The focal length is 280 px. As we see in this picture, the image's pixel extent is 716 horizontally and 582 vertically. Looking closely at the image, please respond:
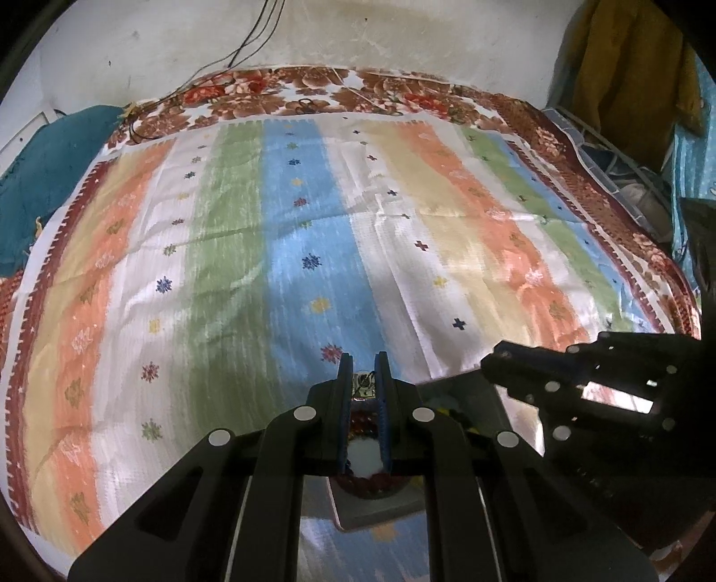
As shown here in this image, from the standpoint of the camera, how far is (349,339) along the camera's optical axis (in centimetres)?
27.2

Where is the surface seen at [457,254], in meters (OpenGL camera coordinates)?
(0.129, 0.057, -0.357)

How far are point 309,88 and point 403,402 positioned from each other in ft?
2.85

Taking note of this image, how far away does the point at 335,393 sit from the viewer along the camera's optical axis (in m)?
0.09

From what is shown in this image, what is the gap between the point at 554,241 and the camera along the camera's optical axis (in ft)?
1.43

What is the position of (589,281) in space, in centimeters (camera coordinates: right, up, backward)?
(43.0, 2.7, -39.1)

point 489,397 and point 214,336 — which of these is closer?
point 489,397

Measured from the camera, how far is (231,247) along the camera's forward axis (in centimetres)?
31.6

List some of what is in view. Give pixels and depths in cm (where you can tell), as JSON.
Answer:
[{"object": "striped cloth", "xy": [313, 250], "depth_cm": 32.9}, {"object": "floral bedspread", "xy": [278, 96], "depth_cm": 60.4}, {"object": "yellow garment", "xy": [627, 67]}, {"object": "jewelry box", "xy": [381, 511]}]

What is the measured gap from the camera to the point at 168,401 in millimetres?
195

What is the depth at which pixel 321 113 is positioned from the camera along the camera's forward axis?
0.58m

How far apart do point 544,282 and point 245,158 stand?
0.55 meters

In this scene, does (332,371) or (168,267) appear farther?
(168,267)

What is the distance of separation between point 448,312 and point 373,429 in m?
0.16

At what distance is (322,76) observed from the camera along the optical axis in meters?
0.65

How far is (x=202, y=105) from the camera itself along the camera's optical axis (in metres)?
0.55

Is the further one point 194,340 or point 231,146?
point 231,146

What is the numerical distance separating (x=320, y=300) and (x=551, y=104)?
1.42m
